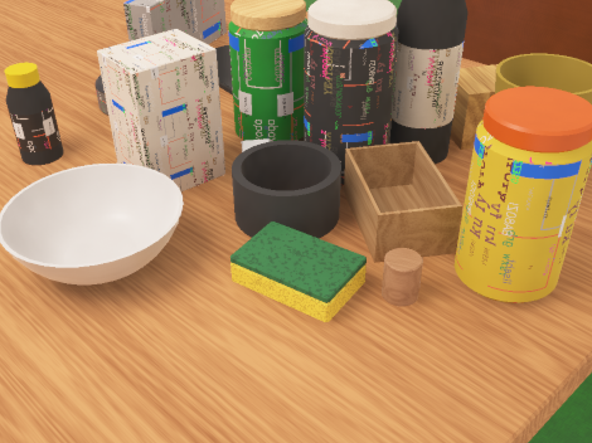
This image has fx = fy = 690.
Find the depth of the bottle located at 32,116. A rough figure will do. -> approx. 66 cm
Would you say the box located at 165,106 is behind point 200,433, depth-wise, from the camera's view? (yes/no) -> yes
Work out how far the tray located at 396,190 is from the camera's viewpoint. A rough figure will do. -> approx. 63 cm
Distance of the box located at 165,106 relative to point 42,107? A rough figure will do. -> approx. 15 cm
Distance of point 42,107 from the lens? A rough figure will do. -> approx. 66 cm
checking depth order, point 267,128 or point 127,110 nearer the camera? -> point 127,110
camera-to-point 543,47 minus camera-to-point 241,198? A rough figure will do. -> approx. 150 cm
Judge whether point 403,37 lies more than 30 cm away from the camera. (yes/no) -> yes
